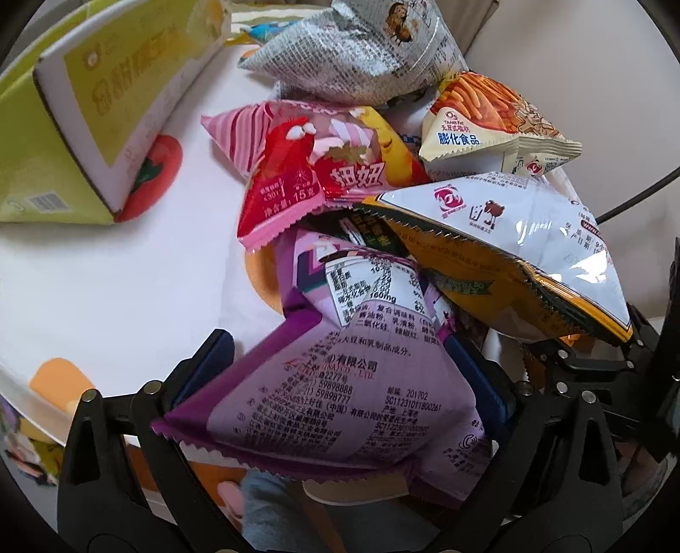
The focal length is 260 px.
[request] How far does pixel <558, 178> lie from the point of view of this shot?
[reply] 213 millimeters
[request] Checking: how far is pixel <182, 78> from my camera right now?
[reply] 142 millimeters
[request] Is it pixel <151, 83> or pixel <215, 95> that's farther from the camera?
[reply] pixel <215, 95>
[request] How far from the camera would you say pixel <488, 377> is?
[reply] 77 millimeters
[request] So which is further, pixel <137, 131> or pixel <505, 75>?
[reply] pixel <505, 75>
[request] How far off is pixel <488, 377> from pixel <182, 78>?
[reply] 271 millimeters
